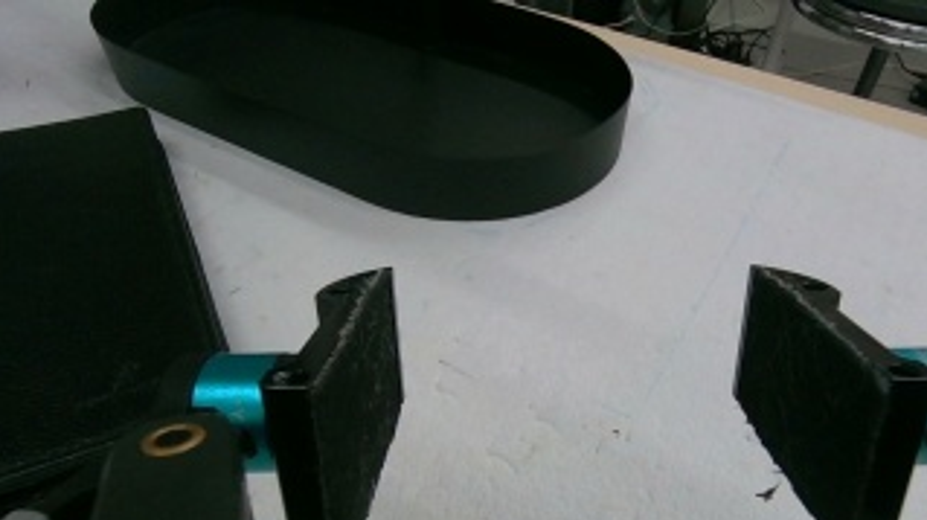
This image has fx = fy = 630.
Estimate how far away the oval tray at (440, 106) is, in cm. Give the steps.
Actual span ≈ 22.6 cm
Edge pixels: (161, 110), (623, 110)
Span in the image = 623 − 161 = 462 px
Depth = focal length × actual span ÷ span in the image = 630 × 22.6 ÷ 462 = 30.8 cm
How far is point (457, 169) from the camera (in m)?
0.245
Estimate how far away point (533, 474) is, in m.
0.184
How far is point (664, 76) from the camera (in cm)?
36.6
